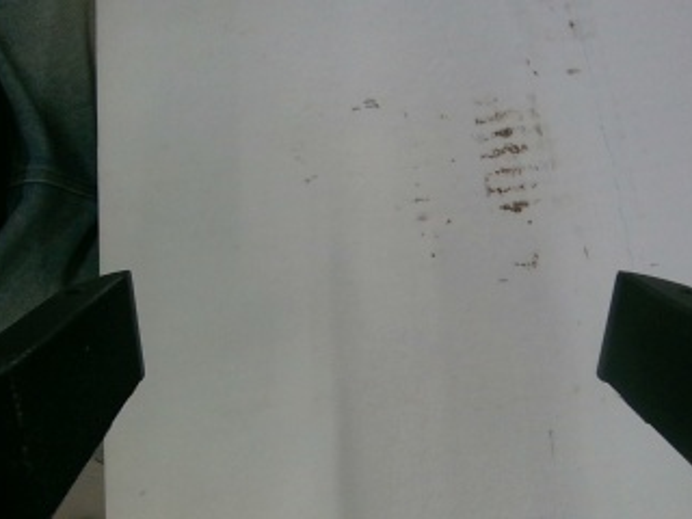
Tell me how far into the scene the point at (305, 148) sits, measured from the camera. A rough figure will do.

27 cm

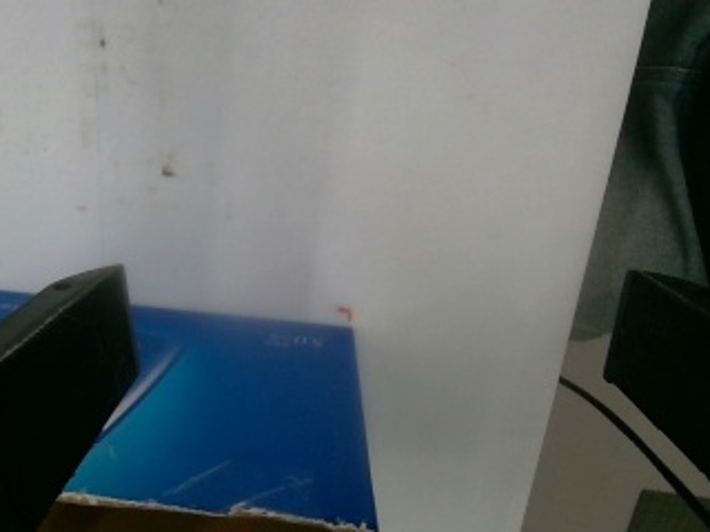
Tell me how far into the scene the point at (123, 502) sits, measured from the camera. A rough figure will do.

14 cm

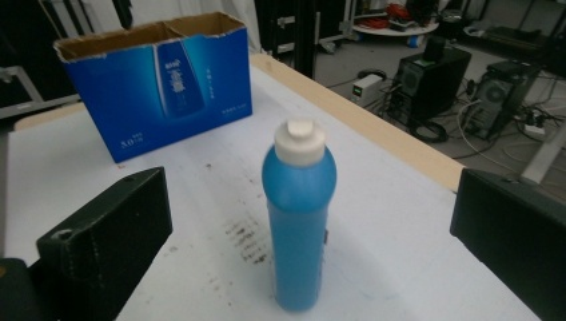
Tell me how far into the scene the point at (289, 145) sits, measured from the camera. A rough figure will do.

16 cm

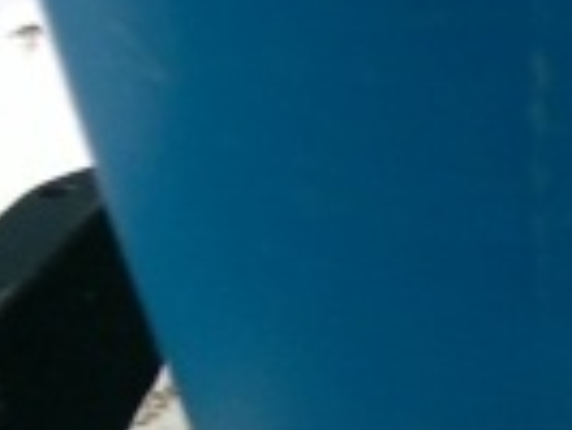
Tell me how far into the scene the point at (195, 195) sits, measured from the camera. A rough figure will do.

7 cm

